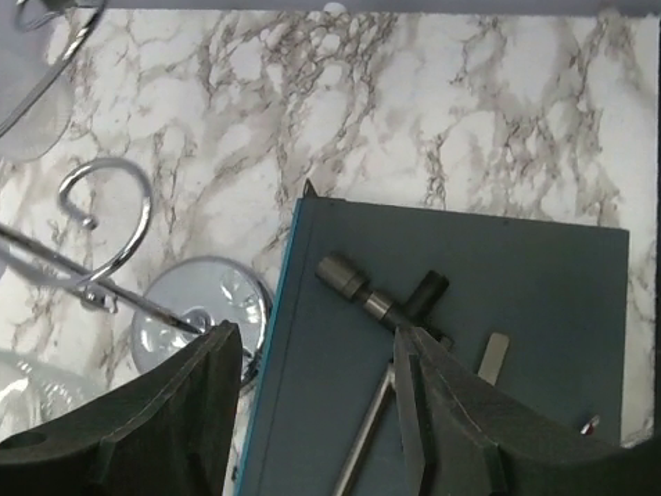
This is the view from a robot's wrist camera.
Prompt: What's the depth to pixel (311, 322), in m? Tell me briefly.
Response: 0.470m from the camera.

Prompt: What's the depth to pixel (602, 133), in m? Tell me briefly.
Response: 0.525m from the camera.

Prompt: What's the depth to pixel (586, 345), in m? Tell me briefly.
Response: 0.421m from the camera.

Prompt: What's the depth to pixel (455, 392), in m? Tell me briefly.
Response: 0.093m from the camera.

